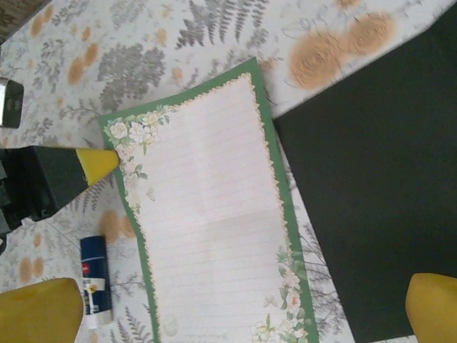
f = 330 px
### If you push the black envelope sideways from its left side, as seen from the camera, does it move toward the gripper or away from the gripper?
Away from the gripper.

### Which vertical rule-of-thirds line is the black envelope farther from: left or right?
Left.

